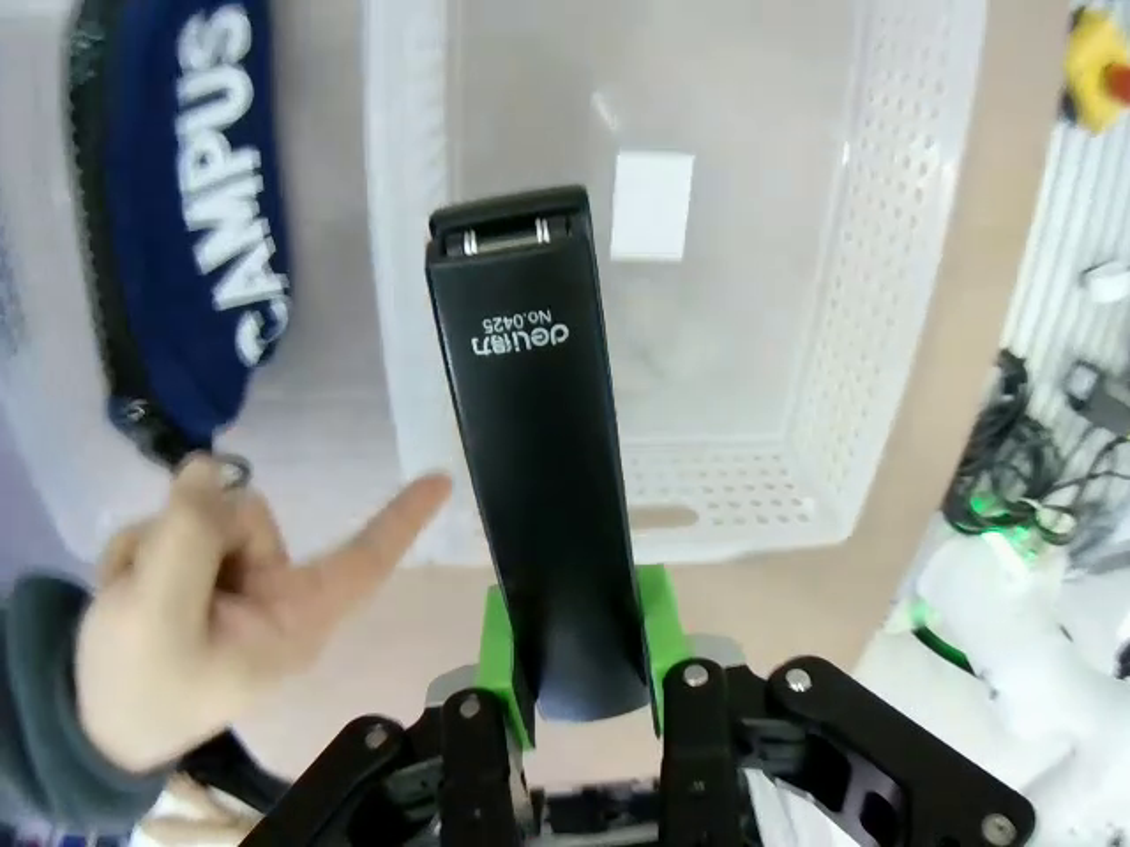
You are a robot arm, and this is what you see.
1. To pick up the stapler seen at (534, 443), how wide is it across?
1.0 inches
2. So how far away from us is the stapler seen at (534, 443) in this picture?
4.3 inches
